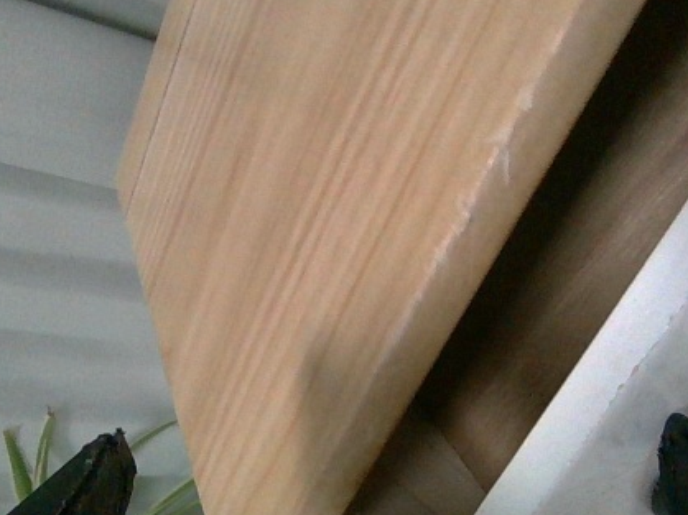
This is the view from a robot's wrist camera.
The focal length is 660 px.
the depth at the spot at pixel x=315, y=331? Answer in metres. 0.138 metres
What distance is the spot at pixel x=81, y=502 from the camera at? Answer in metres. 0.080 metres
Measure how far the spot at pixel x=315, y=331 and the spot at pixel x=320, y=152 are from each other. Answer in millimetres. 41 millimetres
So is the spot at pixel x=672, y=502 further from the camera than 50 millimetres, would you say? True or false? true
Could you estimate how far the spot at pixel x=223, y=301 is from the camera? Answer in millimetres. 183 millimetres
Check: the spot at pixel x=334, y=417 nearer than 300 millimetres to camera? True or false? true
